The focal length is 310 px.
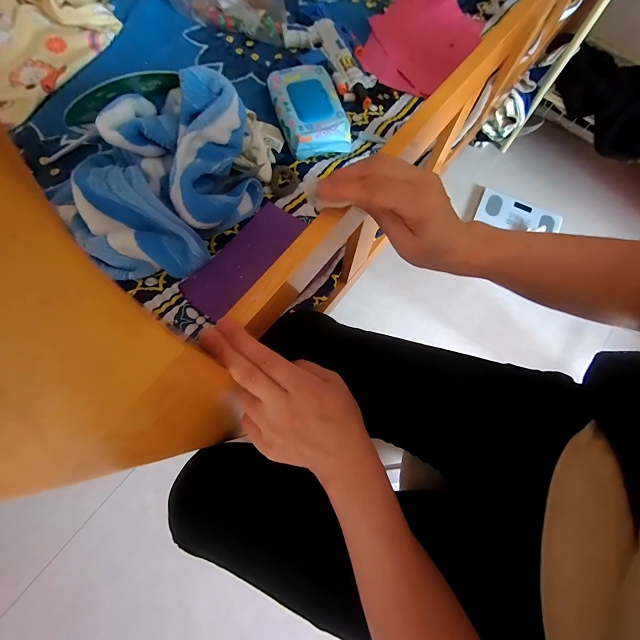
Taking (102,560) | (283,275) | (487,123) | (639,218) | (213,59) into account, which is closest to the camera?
(283,275)

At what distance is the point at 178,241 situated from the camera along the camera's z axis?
423 mm

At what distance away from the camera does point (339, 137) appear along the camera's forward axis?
0.515m

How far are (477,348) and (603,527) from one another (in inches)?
26.36

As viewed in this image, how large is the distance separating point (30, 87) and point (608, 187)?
164.8 cm

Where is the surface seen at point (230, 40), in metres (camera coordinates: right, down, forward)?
(-0.184, -0.573, 0.626)

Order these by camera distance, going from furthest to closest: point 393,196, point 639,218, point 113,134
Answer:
point 639,218, point 113,134, point 393,196

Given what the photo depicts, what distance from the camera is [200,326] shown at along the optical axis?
406 mm

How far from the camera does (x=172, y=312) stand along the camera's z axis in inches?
16.32

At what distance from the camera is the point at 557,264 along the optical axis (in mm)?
273

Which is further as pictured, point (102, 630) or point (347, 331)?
point (102, 630)

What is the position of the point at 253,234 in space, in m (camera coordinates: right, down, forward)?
(-0.107, -0.136, 0.488)

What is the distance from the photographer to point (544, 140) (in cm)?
106.1

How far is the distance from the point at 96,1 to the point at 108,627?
4.594ft

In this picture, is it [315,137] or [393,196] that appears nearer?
[393,196]

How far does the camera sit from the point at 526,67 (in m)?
0.823

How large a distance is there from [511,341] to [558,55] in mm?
767

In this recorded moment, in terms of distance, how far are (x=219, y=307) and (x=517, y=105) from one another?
1.034 m

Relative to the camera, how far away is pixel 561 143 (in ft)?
3.528

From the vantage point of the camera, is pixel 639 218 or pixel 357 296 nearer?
pixel 357 296

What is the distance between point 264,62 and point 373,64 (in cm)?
22.0

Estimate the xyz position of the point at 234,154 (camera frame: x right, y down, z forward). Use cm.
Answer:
(-11.8, -22.8, 42.2)

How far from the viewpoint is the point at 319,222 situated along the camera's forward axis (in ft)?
0.862
